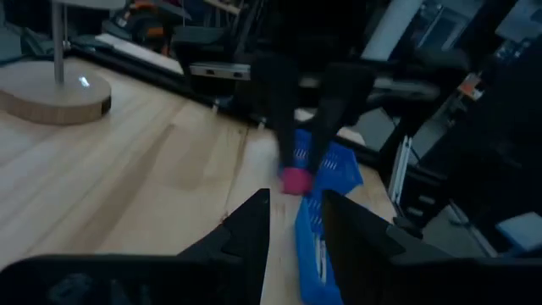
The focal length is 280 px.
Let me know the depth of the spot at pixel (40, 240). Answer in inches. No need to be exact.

10 in

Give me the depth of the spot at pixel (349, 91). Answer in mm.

164 mm

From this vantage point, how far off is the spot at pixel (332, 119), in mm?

162 mm

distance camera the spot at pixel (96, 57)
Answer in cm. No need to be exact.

57 cm

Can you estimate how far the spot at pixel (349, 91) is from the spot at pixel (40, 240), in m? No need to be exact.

0.31 m

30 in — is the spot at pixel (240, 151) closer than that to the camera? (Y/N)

Y

